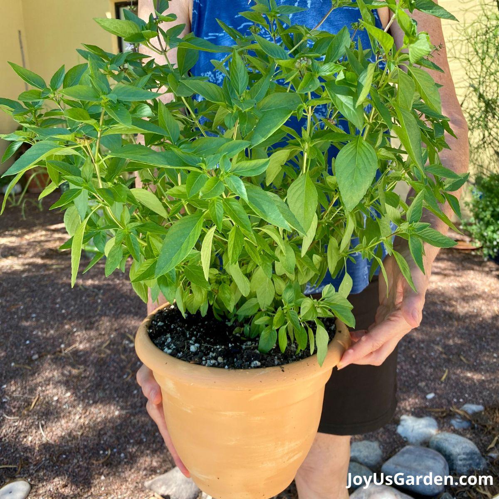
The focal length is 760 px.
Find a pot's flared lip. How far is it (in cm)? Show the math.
Pixel: (235, 375)
Edges: (141, 360), (336, 364)
Apparent size = sqrt((336 - 141)**2 + (364 - 360)**2) = 195 px
Actual size ~ 24.3 cm
Depth = focal length * actual size / apparent size = 760 * 24.3 / 195 = 94.7 cm
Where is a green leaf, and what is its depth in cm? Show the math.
Pixel: (149, 156)
Edges: (112, 150), (193, 169)
Apparent size = sqrt((193 - 112)**2 + (169 - 150)**2) = 83 px
Actual size ~ 7.9 cm
Depth = focal length * actual size / apparent size = 760 * 7.9 / 83 = 72.3 cm
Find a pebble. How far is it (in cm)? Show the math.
Pixel: (417, 467)
Edges: (387, 460), (447, 474)
Apparent size = sqrt((447 - 387)**2 + (474 - 460)**2) = 62 px
Actual size ~ 13.9 cm
Depth = focal length * actual size / apparent size = 760 * 13.9 / 62 = 170.4 cm
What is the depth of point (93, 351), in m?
2.344
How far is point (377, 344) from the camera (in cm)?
103.7
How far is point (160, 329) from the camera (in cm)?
106.6
